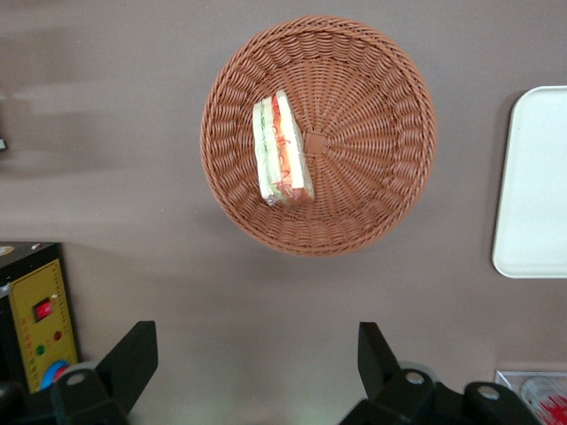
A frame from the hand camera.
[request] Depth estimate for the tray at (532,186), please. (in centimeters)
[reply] 47.6 cm.
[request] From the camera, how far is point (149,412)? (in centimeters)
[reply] Roughly 61.3 cm from the viewpoint.
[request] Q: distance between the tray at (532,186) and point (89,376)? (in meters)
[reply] Best guess: 0.555 m.
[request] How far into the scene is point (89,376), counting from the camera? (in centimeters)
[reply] About 10.6 cm from the camera.
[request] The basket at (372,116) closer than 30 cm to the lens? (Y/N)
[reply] N.
